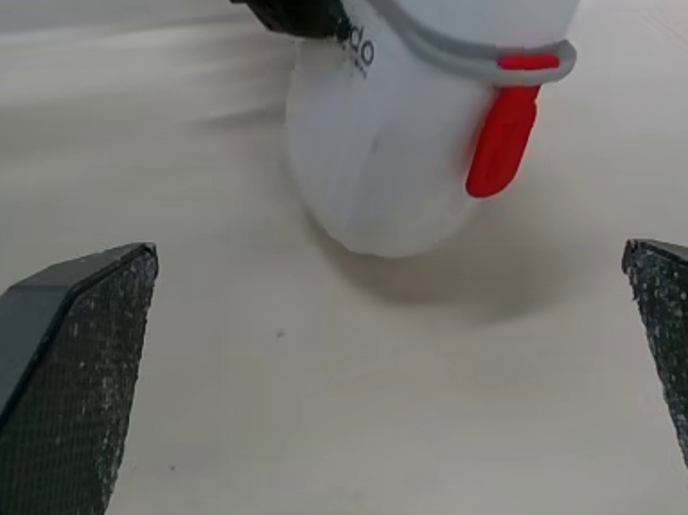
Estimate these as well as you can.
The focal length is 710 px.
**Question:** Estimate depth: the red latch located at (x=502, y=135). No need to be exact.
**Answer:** Around 16 centimetres.

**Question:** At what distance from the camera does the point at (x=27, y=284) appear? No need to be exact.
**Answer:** It's roughly 8 centimetres from the lens.

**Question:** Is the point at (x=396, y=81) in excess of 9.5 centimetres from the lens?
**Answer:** yep

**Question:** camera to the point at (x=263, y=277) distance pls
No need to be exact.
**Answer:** Roughly 20 centimetres.

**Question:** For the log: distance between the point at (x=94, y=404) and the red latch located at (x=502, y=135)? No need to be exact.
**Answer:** I'd say 12 centimetres.

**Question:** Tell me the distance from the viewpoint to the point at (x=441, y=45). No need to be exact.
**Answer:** It's roughly 15 centimetres from the lens.

